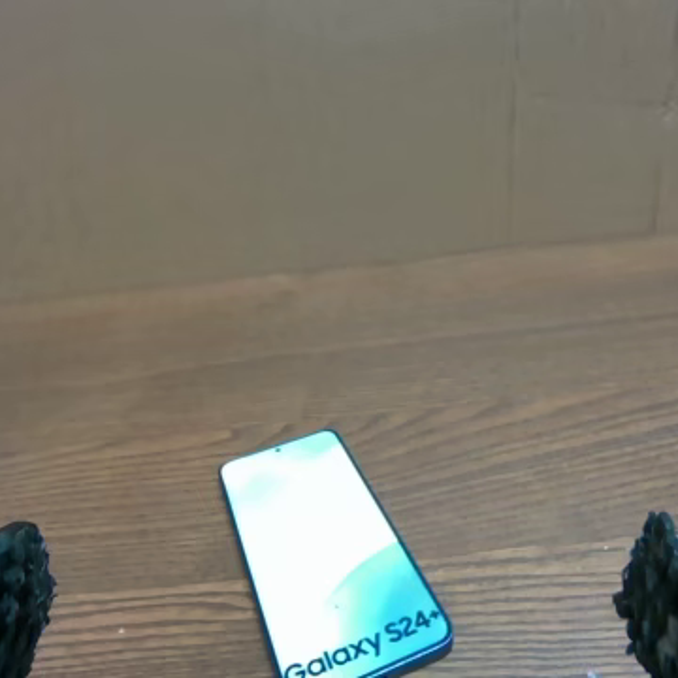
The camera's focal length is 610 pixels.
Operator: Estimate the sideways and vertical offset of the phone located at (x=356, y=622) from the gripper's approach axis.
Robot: 0.4 centimetres right, 15.3 centimetres down
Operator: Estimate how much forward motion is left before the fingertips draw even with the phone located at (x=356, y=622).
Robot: approx. 11.2 centimetres
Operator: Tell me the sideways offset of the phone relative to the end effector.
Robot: 0.4 centimetres right
